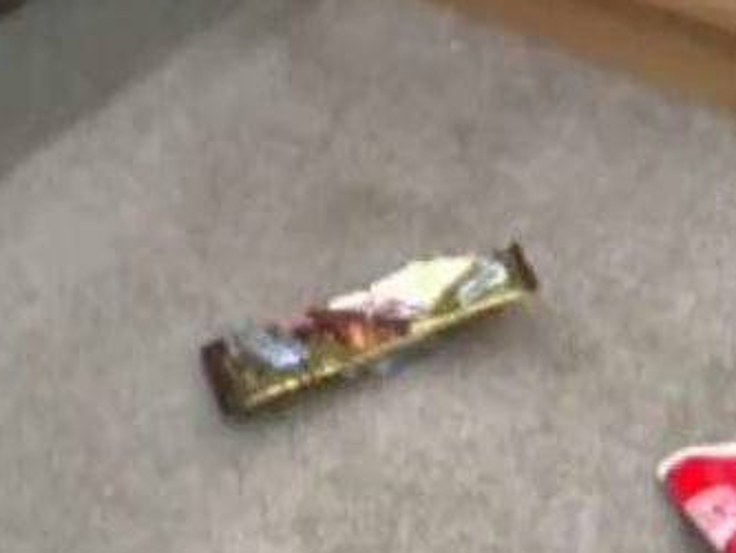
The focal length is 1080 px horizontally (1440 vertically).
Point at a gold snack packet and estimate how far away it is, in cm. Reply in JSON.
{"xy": [266, 363], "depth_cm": 63.2}
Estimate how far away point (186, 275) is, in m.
0.72
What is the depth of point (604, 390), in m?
0.63
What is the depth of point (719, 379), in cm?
62.7
